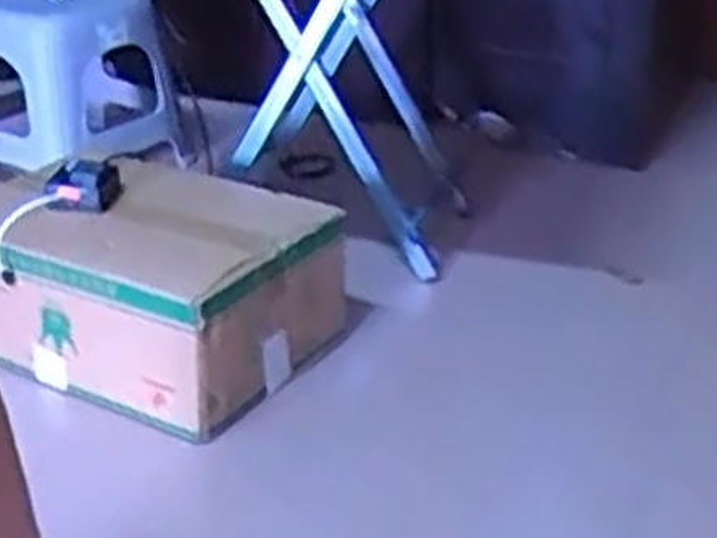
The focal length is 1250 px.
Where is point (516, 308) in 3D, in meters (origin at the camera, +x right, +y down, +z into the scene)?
(0.222, 0.055, 1.784)

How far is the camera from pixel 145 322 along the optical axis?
133.3 cm

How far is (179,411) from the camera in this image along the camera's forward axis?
4.480 feet

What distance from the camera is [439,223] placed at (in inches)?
71.59

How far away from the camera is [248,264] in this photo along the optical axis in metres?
1.398

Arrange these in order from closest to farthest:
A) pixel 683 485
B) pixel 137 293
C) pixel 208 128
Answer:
1. pixel 137 293
2. pixel 683 485
3. pixel 208 128

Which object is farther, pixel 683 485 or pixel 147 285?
pixel 683 485

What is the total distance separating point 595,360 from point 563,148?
0.477 metres

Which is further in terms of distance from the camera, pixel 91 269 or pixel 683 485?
pixel 683 485

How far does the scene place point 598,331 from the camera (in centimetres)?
177.1

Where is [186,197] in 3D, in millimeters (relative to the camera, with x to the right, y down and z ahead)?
(-210, -87, 1517)

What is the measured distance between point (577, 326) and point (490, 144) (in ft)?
1.592

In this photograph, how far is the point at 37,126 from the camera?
5.998ft

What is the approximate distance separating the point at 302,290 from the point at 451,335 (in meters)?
0.401

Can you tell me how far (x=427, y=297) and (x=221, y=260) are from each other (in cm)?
48.0

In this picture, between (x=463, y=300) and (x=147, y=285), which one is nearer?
(x=147, y=285)

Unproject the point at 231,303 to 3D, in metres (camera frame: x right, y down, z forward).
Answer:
(-0.141, 0.038, 1.389)

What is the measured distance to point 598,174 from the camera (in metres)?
2.079

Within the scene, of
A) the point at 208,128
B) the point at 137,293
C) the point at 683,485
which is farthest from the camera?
the point at 208,128

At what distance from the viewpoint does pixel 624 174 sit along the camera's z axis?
2028 mm

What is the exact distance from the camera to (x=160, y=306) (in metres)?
1.317

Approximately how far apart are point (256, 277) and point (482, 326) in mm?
474

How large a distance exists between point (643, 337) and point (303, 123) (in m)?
0.596
